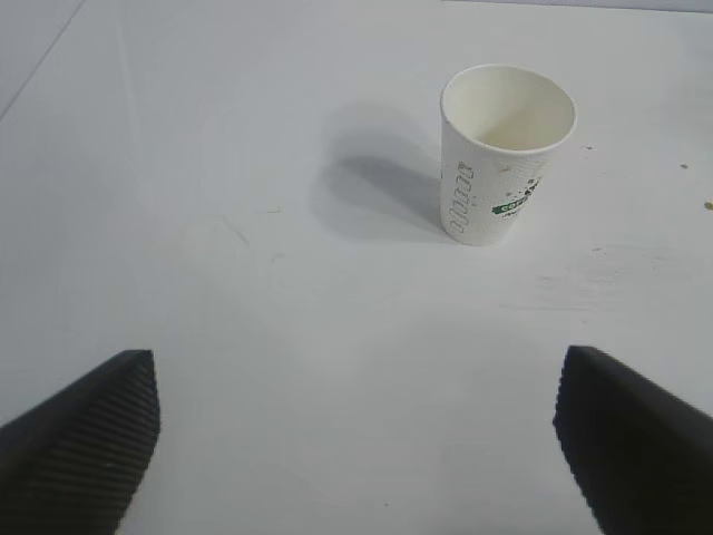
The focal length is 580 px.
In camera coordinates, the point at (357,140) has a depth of fifty-one centimetres.
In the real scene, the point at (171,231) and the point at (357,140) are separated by eighteen centimetres, point to point.
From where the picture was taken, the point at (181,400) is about thirty-six centimetres away.
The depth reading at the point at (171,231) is forty-five centimetres.
